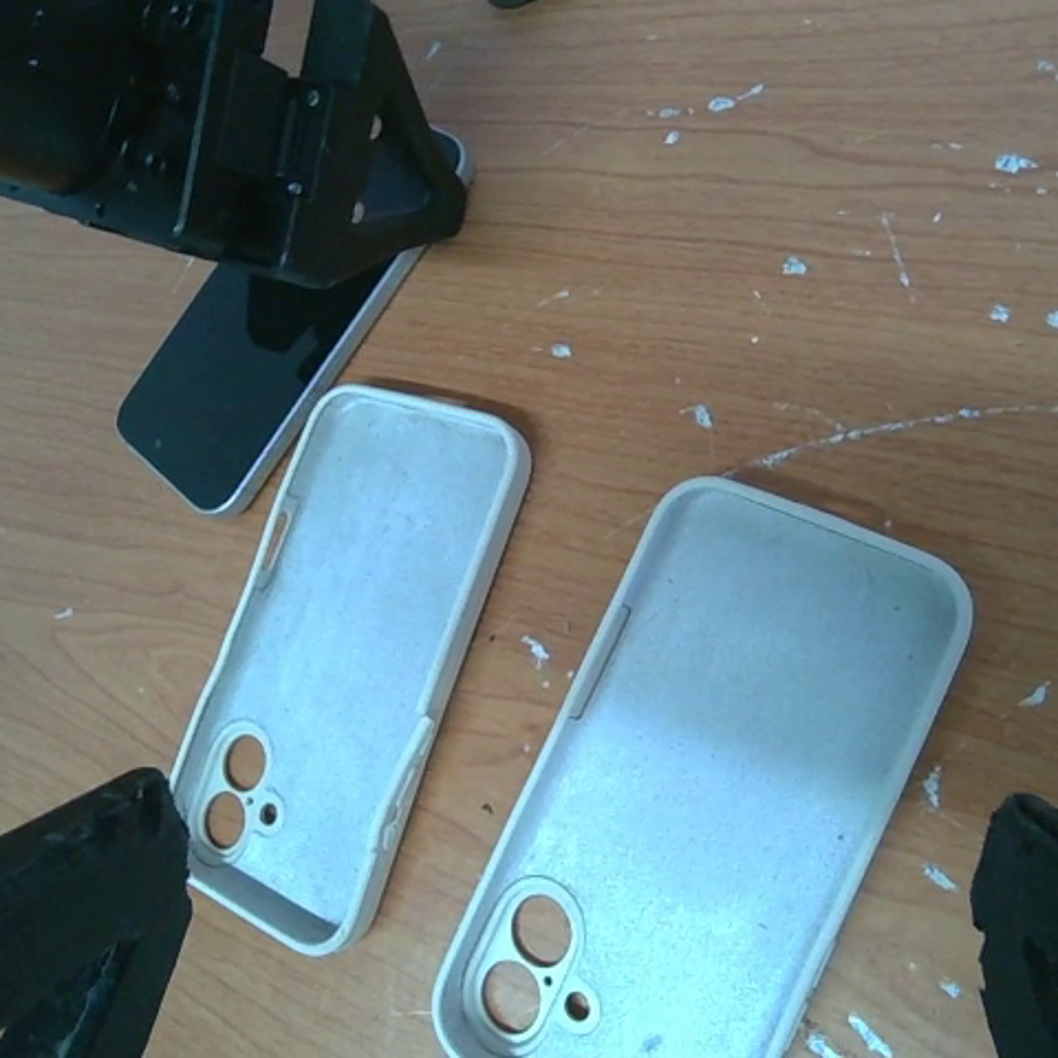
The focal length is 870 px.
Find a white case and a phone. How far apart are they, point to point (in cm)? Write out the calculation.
White case: pixel (400, 497), depth: about 25.8 cm
Phone: pixel (236, 375), depth: about 28.2 cm
Gap in the image plane: about 7.1 cm
Depth gap = 28.2 - 25.8 = 2.4 cm
Distance = sqrt(gap in the image plane^2 + depth gap^2) = sqrt(7.1^2 + 2.4^2) = 7.5 cm
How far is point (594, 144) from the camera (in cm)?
26.2
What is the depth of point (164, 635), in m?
0.283
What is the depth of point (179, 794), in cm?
26.2
